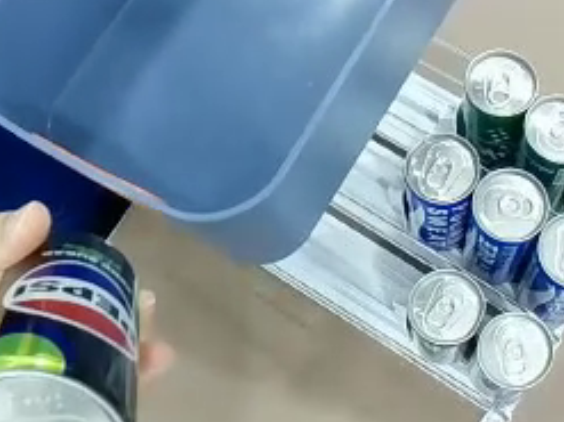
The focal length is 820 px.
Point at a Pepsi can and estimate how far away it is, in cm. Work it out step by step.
Pixel: (439, 163)
Opposite edges: (405, 192), (471, 192)
Apparent span = 471 - 405 = 66 px
True span ≈ 4.5 cm
Distance from the camera = focal length × true span / apparent span = 820 × 4.5 / 66 = 55.9 cm
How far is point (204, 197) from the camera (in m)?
0.46
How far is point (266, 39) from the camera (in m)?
0.47
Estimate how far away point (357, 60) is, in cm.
35.4
